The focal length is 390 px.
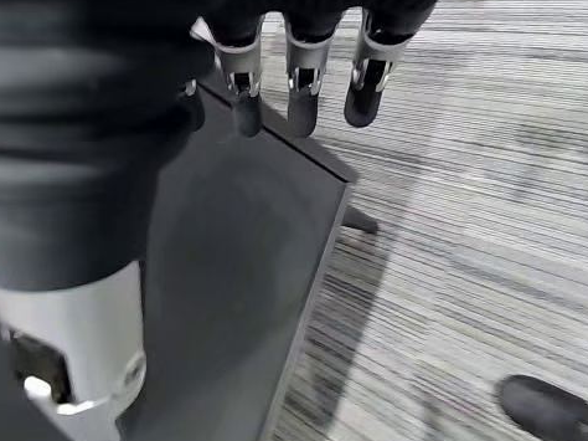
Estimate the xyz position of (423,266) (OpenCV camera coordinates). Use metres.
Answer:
(0.196, 0.070, 0.611)

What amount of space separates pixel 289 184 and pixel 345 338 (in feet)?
1.288

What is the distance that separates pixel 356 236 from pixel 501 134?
25.9cm

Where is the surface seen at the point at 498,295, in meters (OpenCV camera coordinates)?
(0.278, 0.102, 0.559)

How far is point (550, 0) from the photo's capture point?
588mm

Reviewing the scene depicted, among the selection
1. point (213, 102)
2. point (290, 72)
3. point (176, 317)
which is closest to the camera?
point (290, 72)

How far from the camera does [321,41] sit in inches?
5.75

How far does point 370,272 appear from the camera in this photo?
0.649 meters

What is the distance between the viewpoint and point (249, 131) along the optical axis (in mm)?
186

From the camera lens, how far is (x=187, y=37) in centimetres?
6.4

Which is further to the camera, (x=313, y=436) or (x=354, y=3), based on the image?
(x=313, y=436)

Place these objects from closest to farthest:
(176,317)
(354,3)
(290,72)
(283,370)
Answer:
1. (354,3)
2. (290,72)
3. (176,317)
4. (283,370)

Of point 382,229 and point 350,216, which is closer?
point 350,216

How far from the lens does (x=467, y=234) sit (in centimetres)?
59.0

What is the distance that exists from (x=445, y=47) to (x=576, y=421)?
54.3 centimetres

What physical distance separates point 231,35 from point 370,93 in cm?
6.3

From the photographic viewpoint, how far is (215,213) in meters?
0.270

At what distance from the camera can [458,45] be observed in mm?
643

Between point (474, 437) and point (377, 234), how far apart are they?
30.9cm

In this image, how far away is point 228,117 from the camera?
0.254 metres

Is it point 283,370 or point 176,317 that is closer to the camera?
point 176,317

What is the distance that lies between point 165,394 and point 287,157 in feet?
0.678

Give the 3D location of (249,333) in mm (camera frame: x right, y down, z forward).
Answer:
(-41, 105, 360)
